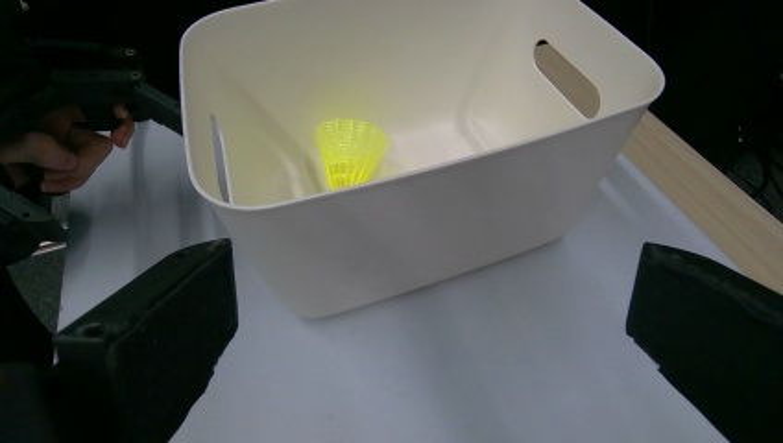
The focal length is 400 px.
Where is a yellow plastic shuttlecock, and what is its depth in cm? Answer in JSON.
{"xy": [351, 141], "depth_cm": 35.4}
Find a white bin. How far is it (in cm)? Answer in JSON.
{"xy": [436, 69], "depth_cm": 36.3}
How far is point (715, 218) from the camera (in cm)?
37.0
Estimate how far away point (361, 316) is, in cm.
29.8
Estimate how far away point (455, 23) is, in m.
0.34
